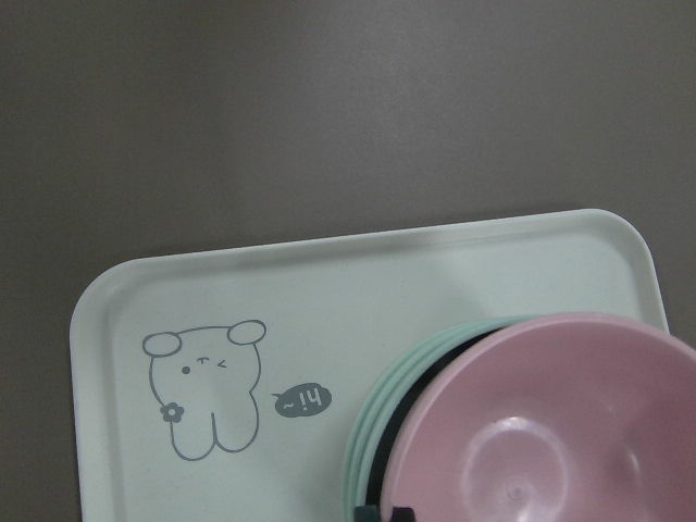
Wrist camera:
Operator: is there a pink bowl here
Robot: Yes.
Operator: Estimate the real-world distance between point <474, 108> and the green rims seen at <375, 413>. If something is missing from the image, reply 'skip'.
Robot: 18.8 cm.
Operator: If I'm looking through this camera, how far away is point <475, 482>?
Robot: 21.9 cm.
